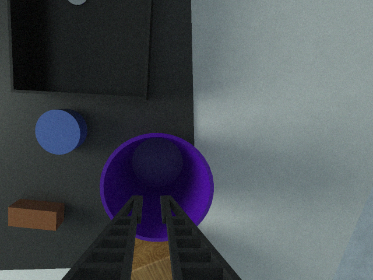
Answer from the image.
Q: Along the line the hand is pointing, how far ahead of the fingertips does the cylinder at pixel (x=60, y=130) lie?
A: Approximately 9.3 centimeters
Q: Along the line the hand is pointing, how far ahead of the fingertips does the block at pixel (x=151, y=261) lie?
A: Approximately 5.8 centimeters
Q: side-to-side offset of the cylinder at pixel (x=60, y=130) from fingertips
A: Left by 9.1 centimeters
